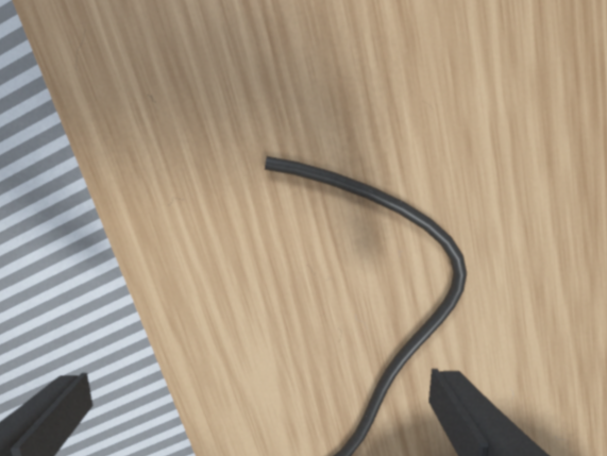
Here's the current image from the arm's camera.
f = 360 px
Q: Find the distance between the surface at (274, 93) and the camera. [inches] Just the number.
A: 5.6
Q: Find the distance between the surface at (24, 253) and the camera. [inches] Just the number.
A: 5.9
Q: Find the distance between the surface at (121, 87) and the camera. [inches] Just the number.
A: 5.5
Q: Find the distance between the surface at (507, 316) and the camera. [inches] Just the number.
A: 6.5
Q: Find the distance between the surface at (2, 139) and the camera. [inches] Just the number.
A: 5.6
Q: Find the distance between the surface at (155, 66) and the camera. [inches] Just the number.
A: 5.4
